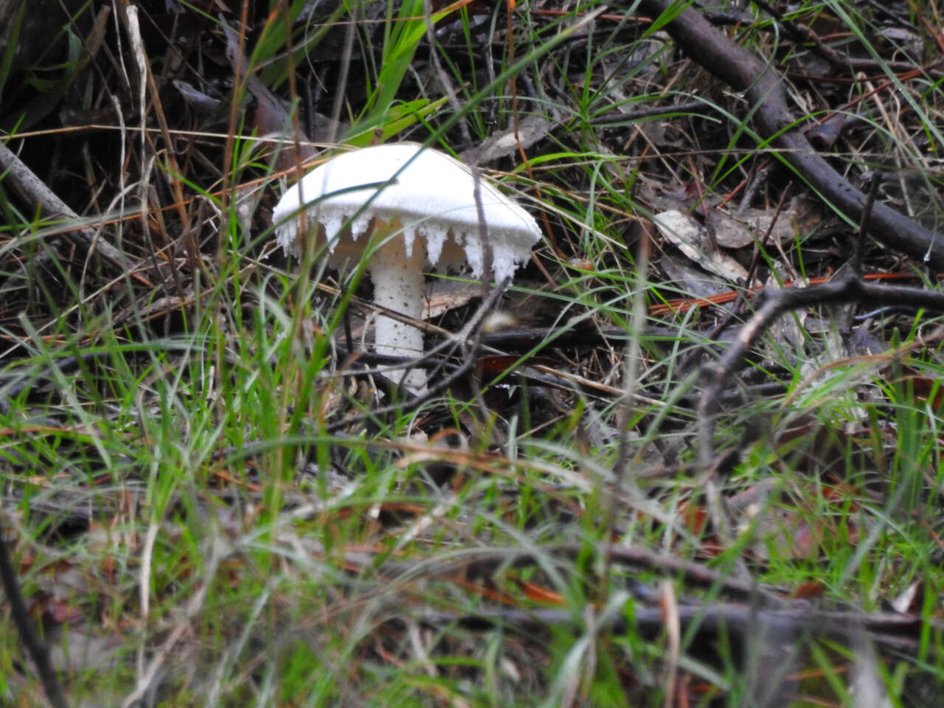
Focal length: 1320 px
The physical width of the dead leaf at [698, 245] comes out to 0.6 inches.
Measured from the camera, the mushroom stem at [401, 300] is 21.0 inches away.
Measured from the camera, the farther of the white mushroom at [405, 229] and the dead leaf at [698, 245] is the dead leaf.
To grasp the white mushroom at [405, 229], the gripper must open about 3.6 inches.
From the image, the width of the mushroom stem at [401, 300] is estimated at 0.7 inches.
